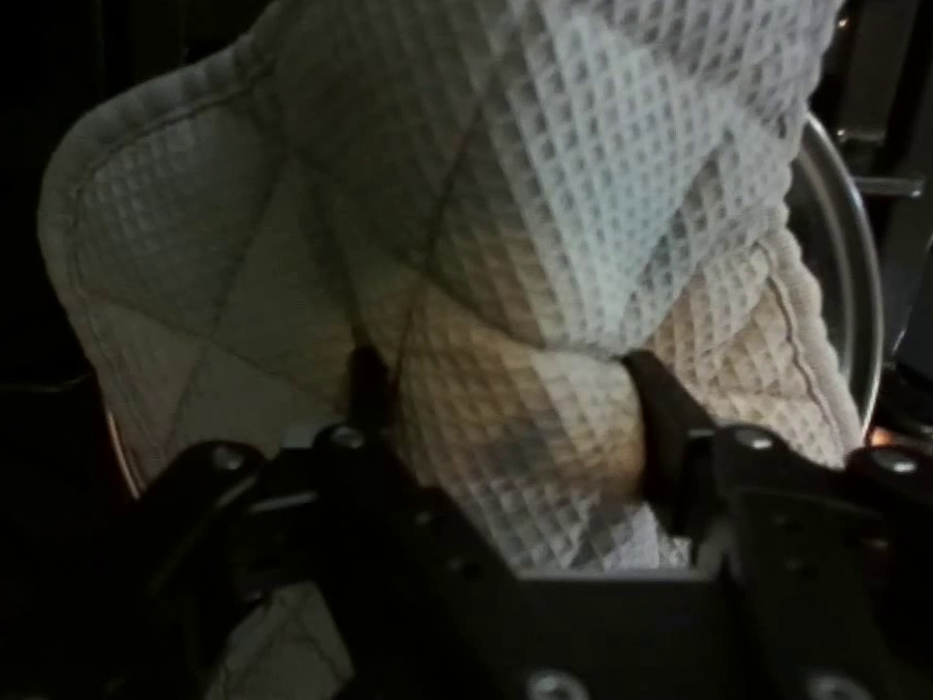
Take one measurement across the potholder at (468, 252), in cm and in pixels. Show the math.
Actual size ≈ 15.8 cm
Opposite edges: (42, 252), (798, 252)
Apparent size = 798 − 42 = 756 px
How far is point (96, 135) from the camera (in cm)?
15.6
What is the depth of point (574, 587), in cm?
9.4
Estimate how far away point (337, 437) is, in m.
0.123
